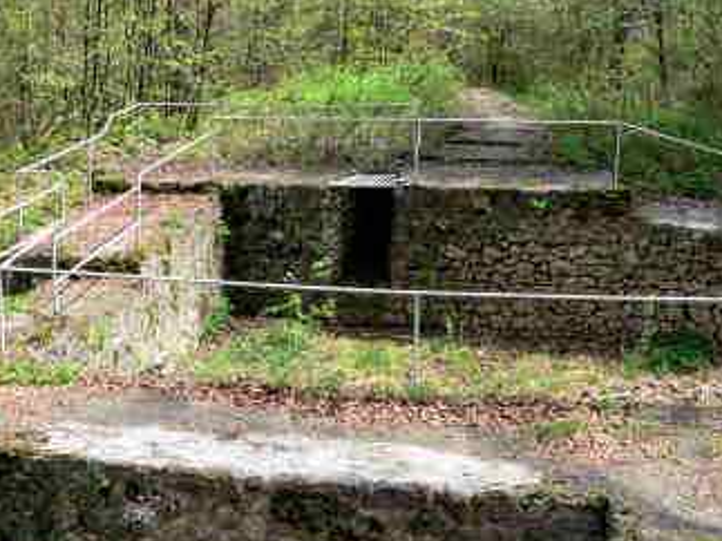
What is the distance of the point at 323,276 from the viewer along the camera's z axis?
1391cm

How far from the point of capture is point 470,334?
13.5 meters

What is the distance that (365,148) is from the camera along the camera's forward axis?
15.4m

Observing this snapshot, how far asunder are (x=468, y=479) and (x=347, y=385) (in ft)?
5.36

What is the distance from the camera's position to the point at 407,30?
1881 cm

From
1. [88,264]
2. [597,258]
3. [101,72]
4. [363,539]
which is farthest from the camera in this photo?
[101,72]

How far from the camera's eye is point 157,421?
671cm

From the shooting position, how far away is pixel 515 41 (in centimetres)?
1860

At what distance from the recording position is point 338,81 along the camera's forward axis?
16690 millimetres

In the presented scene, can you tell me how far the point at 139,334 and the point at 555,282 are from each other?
205 inches

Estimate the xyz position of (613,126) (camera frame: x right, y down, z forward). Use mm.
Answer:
(2862, -1642, 14506)

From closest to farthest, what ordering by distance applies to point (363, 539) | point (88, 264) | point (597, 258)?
point (363, 539)
point (88, 264)
point (597, 258)

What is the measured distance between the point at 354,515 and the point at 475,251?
7.97 meters

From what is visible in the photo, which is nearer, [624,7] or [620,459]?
[620,459]

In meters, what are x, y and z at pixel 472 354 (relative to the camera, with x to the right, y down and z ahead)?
(1.10, 0.84, 12.44)

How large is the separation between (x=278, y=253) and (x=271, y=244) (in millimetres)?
127

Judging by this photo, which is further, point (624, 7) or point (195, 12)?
point (195, 12)

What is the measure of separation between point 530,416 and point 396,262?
6.96 metres

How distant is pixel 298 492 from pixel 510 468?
109 cm

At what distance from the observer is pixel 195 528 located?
606 centimetres

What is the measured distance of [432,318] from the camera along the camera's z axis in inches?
542

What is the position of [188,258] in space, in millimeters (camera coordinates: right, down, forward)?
(-1751, -127, 12467)

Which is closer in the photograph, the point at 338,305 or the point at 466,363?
the point at 466,363
